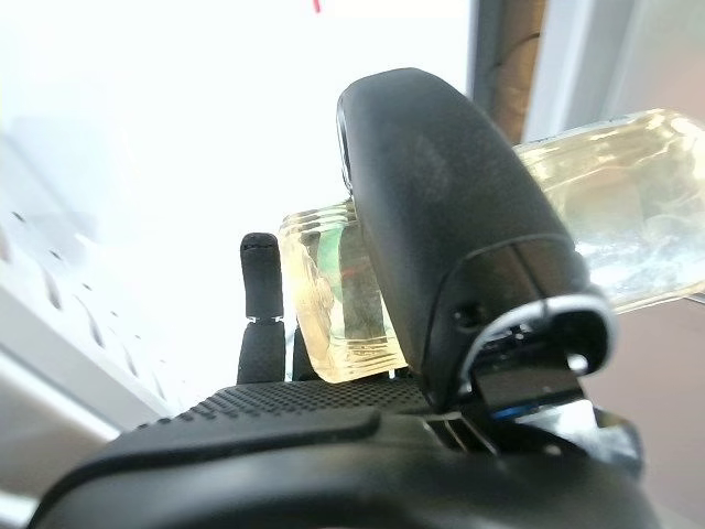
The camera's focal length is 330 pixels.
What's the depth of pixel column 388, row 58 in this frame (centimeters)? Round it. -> 31 cm
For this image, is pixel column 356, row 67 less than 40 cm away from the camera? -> yes
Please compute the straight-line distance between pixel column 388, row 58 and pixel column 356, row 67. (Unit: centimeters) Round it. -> 3 cm
